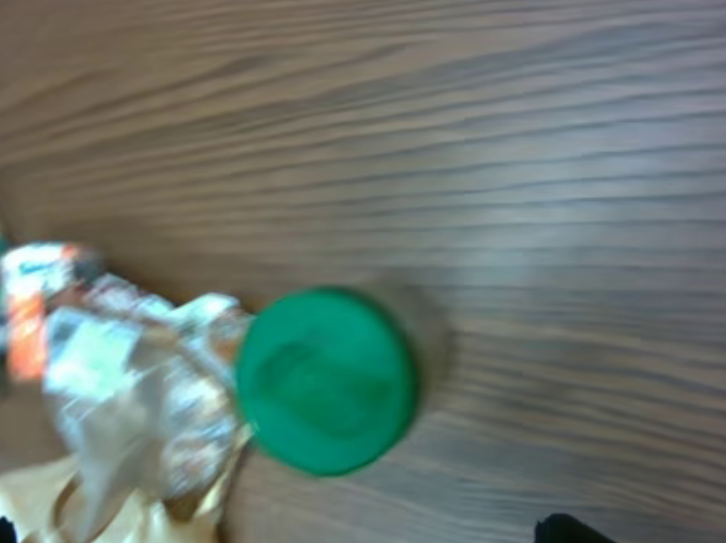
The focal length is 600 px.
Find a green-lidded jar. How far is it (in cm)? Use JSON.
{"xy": [331, 375], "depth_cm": 20.2}
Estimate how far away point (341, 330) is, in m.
0.20
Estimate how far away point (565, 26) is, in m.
0.23
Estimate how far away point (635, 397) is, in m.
0.24
